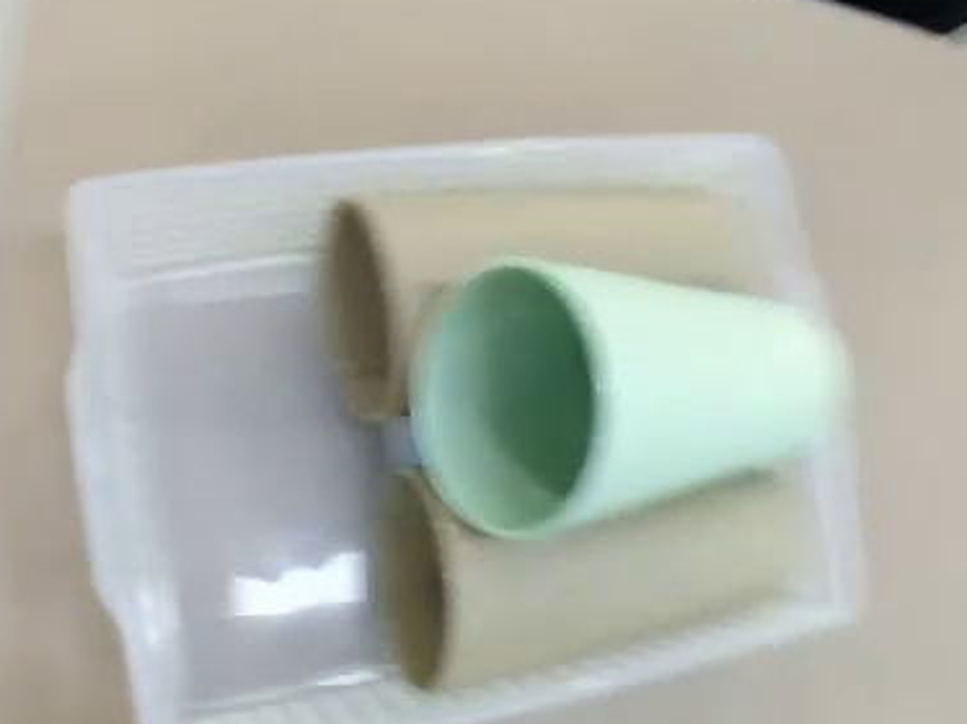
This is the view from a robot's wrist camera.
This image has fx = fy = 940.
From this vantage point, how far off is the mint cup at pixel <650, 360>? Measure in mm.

About 259 millimeters

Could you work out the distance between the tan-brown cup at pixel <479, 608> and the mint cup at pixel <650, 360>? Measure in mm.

About 101 millimeters

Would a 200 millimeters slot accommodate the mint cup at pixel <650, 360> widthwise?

Yep

